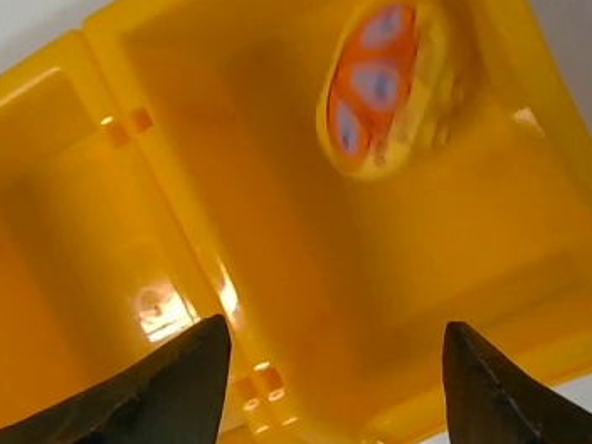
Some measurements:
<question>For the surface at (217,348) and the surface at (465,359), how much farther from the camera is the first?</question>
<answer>roughly 2.9 centimeters</answer>
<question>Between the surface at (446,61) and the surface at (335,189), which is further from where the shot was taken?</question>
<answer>the surface at (335,189)</answer>
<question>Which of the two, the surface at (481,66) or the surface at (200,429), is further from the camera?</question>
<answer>the surface at (481,66)</answer>
